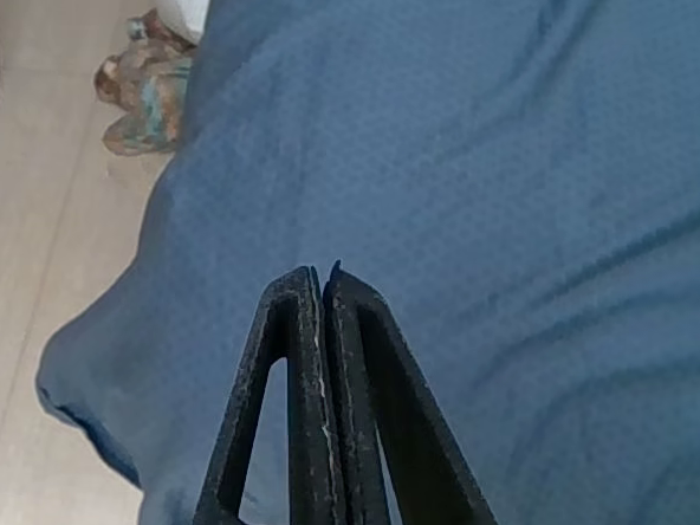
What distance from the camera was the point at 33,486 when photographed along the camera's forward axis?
3.351 ft

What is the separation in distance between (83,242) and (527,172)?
959 millimetres

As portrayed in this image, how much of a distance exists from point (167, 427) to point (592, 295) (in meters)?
0.231

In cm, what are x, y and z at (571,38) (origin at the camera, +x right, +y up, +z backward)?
(12.3, 12.6, -46.5)

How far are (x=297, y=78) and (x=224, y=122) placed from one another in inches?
1.89

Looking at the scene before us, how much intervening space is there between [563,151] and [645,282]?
0.263ft

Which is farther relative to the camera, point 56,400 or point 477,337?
point 56,400

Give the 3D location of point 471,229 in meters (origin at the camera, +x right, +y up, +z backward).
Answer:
(0.057, 0.015, -0.388)

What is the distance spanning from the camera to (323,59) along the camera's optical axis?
0.439 metres

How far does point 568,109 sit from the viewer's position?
43.5cm

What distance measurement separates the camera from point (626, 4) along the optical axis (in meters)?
0.484

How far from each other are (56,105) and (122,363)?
1037mm

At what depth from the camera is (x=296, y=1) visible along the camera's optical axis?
47.1 centimetres

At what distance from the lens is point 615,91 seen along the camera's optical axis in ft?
1.458

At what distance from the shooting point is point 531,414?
14.42 inches

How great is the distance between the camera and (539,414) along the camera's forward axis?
367mm

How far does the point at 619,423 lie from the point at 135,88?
3.550 feet

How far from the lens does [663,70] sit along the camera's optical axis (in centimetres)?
45.6

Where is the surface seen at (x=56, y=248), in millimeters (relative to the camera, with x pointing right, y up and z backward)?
(-476, 23, -1203)

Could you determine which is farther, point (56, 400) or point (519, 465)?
point (56, 400)
